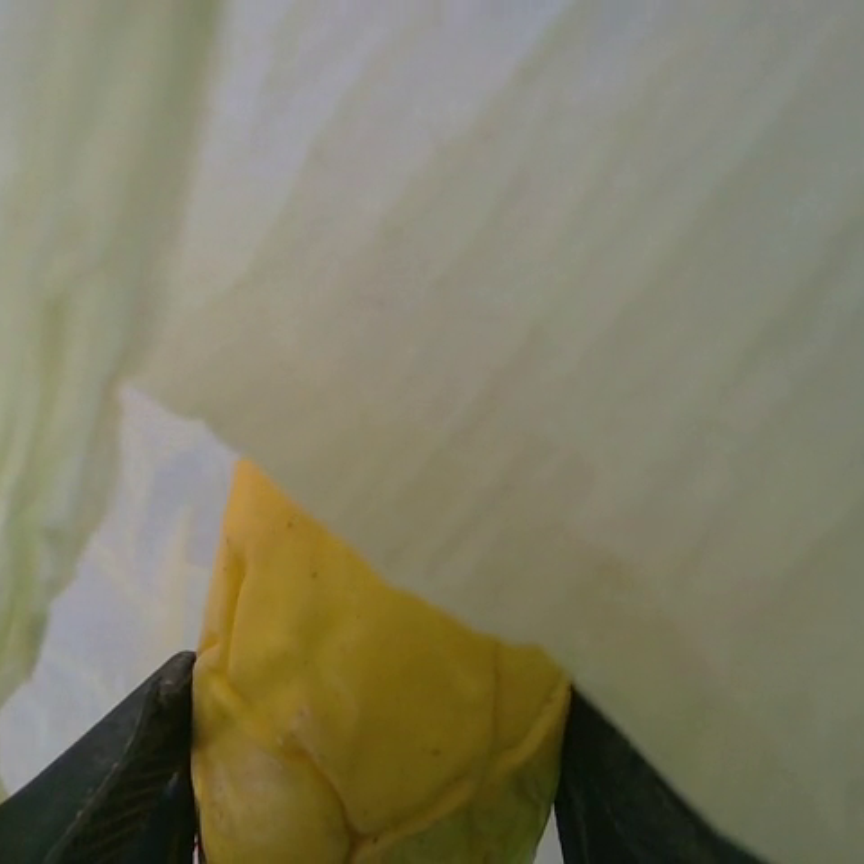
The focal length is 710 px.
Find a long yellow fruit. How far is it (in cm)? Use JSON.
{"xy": [369, 729], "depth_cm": 7.7}
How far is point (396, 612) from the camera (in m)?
0.08
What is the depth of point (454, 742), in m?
0.08
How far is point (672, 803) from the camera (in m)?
0.06
